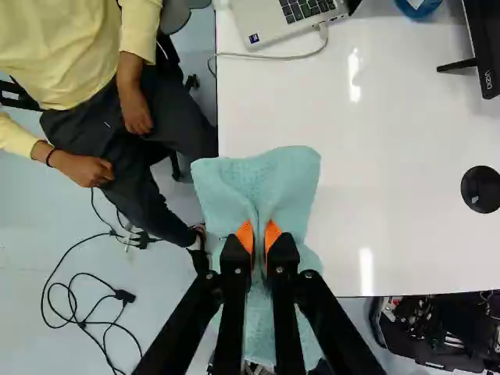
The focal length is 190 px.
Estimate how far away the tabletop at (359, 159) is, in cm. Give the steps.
True size ≈ 55.5 cm
Opposite edges: (356, 15), (363, 295)
Size in pixels = √((363 − 356)² + (295 − 15)²) = 280 px
Distance = focal length × true size ÷ size in pixels = 190 × 55.5 ÷ 280 = 37.7 cm
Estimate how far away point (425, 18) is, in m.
0.364
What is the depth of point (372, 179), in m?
0.350
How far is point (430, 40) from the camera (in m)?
0.360
